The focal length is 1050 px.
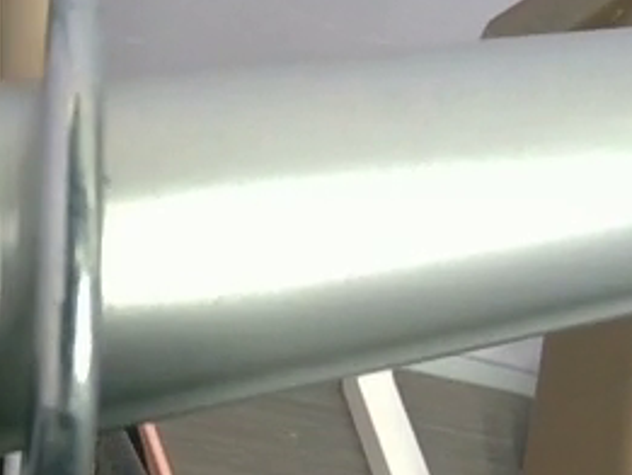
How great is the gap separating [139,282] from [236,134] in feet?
0.052

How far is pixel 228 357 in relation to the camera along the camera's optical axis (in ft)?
0.280

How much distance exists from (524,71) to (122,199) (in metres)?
0.043

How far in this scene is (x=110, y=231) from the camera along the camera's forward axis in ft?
0.257

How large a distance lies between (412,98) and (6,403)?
45 millimetres

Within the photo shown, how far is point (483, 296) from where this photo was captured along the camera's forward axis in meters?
0.098

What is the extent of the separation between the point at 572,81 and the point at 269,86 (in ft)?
0.098

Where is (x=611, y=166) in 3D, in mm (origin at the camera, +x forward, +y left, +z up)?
(104, -25, 6)

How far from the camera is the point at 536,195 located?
0.099m

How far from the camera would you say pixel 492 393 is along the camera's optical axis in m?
0.816

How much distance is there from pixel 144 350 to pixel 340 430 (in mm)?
662

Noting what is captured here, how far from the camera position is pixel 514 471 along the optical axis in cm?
78.4

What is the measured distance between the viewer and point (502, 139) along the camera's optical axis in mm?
99

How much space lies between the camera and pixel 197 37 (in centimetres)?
57.4

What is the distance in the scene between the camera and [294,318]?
0.287 feet

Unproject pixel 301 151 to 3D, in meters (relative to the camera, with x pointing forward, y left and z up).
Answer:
(0.089, 0.002, 0.007)

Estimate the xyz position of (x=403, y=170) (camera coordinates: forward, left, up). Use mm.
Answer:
(93, -7, 5)
